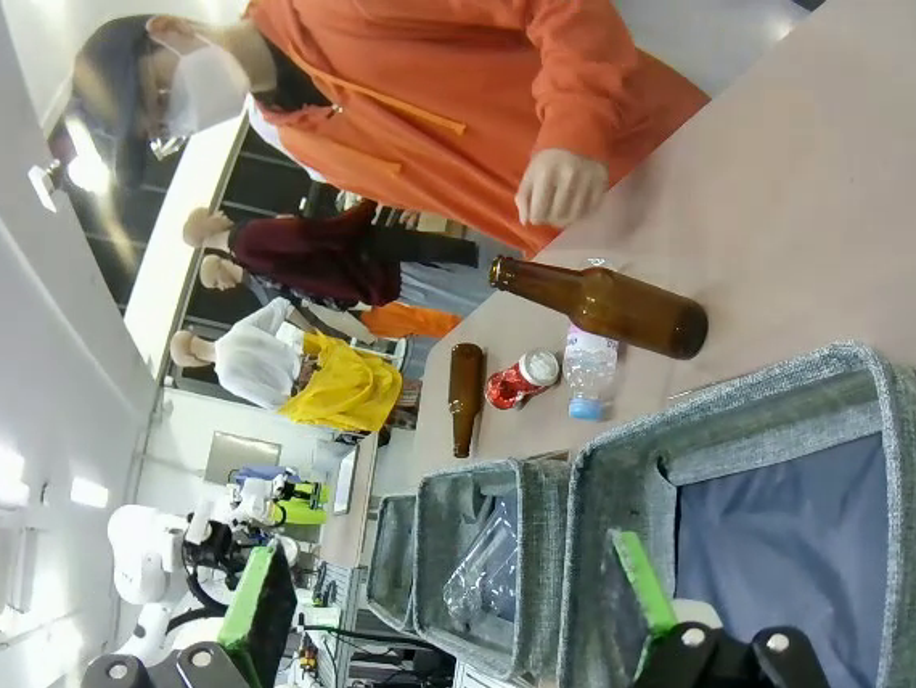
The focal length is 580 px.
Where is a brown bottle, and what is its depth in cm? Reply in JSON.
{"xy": [609, 304], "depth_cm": 43.0}
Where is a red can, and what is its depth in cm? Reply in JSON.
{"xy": [534, 373], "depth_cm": 69.2}
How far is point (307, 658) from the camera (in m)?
2.421
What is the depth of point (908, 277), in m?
0.263
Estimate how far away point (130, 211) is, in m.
3.757
